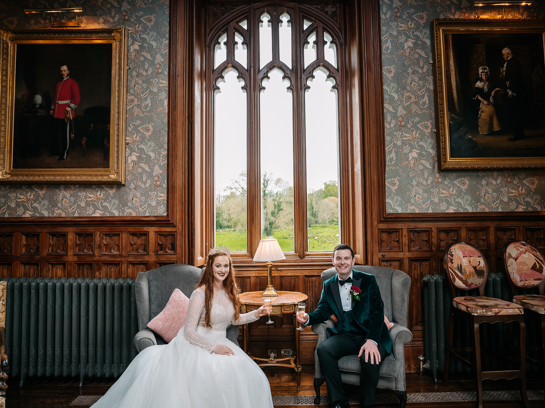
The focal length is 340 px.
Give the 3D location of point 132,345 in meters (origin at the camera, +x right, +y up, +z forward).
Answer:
(-1.38, -1.41, 3.41)

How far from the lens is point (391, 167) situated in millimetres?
3794

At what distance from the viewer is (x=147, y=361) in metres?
2.47

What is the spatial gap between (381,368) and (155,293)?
6.81 ft

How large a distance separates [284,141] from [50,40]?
113 inches

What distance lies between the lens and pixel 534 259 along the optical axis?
11.0ft

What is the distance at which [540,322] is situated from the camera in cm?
294

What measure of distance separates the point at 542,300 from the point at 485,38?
2.86m

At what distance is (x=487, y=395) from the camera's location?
3003mm

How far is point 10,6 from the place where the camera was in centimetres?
396

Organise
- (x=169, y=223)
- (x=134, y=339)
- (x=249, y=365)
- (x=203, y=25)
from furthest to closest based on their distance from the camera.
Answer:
(x=203, y=25) > (x=169, y=223) > (x=134, y=339) > (x=249, y=365)

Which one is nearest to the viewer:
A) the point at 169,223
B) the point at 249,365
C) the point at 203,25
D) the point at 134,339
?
the point at 249,365

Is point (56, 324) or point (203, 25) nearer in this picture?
point (56, 324)

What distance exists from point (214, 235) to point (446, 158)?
9.36 ft

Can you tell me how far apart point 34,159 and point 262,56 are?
9.56ft

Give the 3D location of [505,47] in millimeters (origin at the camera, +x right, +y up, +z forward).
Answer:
(2628, 1765, 3830)

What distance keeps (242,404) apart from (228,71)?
377cm

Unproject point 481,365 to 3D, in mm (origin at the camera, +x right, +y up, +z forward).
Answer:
(1982, -1533, 3195)

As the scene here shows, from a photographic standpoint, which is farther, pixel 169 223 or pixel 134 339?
pixel 169 223

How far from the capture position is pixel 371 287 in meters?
2.92

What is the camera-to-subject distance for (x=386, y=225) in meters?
3.75

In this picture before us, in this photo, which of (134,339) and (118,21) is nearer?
(134,339)

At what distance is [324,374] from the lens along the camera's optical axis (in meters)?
2.76
